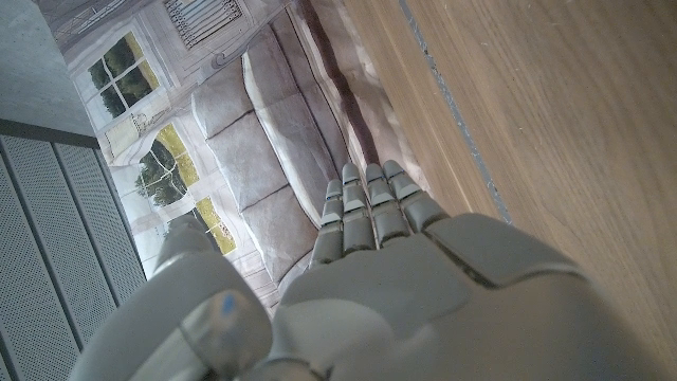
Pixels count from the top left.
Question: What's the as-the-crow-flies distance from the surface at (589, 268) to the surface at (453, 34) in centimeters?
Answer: 25.7

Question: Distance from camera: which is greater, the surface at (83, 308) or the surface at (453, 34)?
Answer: surface at (83, 308)

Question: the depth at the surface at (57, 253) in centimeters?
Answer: 108.6

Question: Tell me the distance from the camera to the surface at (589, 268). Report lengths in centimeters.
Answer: 22.2

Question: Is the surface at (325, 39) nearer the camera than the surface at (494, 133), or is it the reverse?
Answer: surface at (494, 133)

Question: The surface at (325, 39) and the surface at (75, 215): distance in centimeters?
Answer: 150.5

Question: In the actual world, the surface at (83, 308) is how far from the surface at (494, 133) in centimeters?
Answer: 166.3

